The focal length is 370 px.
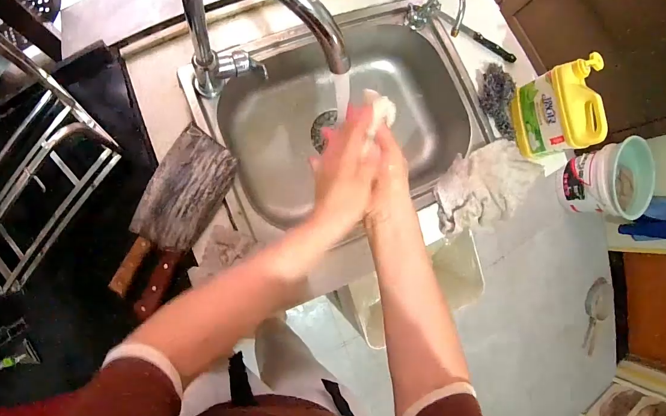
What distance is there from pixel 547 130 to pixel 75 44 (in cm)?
90.2

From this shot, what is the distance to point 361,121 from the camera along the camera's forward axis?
16.66 inches

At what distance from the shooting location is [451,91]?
0.766 m

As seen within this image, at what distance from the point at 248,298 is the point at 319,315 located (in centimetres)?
106.8

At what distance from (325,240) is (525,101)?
51.7 centimetres

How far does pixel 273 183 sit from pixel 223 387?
1.315 ft

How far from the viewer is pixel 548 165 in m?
0.700

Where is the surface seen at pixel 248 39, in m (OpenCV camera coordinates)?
(-0.142, -0.302, 0.601)

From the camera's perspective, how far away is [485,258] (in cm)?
154.0

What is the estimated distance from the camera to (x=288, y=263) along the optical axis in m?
0.369

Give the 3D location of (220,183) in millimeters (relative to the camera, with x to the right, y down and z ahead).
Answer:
(-176, -38, 562)

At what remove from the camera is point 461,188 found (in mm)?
609

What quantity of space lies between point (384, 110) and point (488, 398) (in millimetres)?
1787

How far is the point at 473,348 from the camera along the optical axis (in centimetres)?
153.0

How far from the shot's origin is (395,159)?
41.4 centimetres

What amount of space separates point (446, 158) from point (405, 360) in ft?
1.662

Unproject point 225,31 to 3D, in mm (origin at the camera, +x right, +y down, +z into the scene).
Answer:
(-183, -320, 593)

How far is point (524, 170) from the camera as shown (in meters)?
0.679
